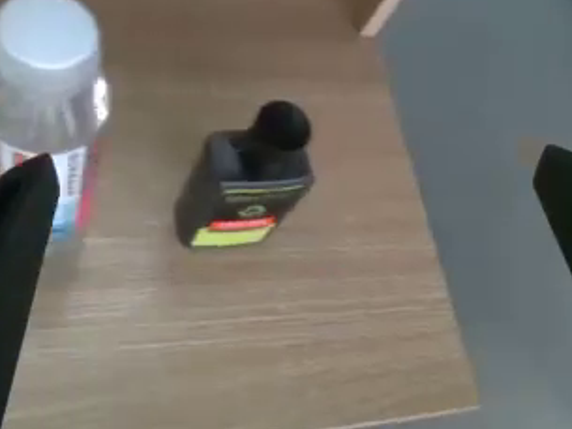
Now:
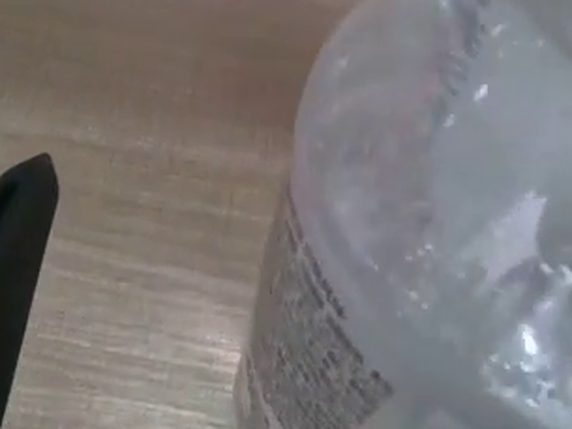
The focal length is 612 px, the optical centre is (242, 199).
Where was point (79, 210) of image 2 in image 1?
out of view
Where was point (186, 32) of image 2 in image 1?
out of view
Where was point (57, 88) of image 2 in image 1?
out of view
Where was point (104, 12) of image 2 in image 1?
out of view
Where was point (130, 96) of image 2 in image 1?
out of view
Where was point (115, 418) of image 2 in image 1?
out of view
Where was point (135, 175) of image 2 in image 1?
out of view
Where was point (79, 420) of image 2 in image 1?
out of view
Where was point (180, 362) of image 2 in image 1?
out of view
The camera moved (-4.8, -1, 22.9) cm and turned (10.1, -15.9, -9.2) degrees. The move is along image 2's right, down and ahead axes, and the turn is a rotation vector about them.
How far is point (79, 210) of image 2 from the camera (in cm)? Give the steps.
Same point in image 1: out of view, so can't triangulate
Depth ≈ 19.6 cm
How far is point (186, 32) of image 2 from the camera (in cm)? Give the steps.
Same point in image 1: out of view, so can't triangulate
Depth ≈ 24.0 cm
